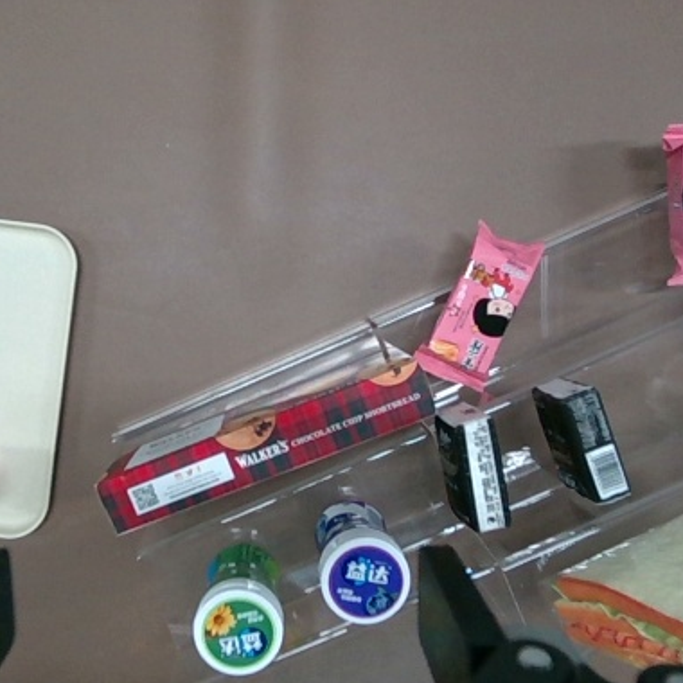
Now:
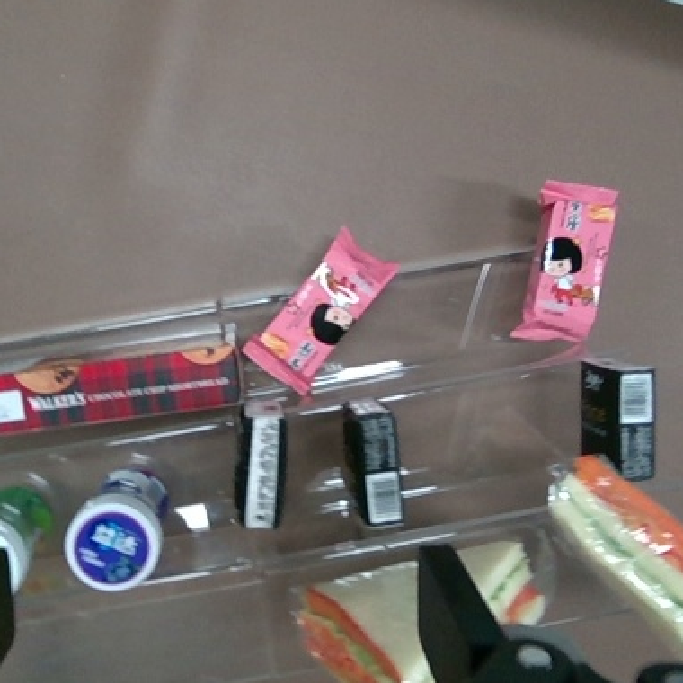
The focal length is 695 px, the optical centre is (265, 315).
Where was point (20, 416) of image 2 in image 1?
[230, 476]
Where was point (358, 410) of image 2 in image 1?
[557, 393]
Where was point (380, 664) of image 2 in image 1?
[678, 634]
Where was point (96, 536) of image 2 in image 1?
[349, 574]
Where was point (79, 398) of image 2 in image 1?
[282, 445]
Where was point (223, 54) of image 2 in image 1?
[314, 86]
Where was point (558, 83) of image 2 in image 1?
[643, 28]
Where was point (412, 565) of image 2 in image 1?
[655, 532]
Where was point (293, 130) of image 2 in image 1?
[398, 140]
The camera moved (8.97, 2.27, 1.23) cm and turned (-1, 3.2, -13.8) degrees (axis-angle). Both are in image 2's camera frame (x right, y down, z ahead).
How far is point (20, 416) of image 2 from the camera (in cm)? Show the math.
Match in image 1: (230, 476)
Lens distortion: small
With the camera's turn undone = (230, 476) rotated by (1, -3.2, 13.8) degrees = (155, 447)
Parallax in x = 155 - 20 = 135 px
Pixels from centre = 155 - 265 = -110 px
Depth = (focal length * move right - pixels from centre * move ahead) / parallax = (695 * 8.97 - (-110) * 1.23) / 135 = (6234.15 - (-135.3)) / 135 = 6369.45 / 135 = 47.2 cm
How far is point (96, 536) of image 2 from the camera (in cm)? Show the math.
Match in image 1: (349, 574)
Lens distortion: small
With the camera's turn undone = (349, 574) rotated by (1, -3.2, 13.8) degrees = (248, 567)
Parallax in x = 248 - 96 = 152 px
Pixels from centre = 248 - 265 = -17 px
Depth = (focal length * move right - pixels from centre * move ahead) / parallax = (695 * 8.97 - (-17) * 1.23) / 152 = (6234.15 - (-20.91)) / 152 = 6255.06 / 152 = 41.2 cm
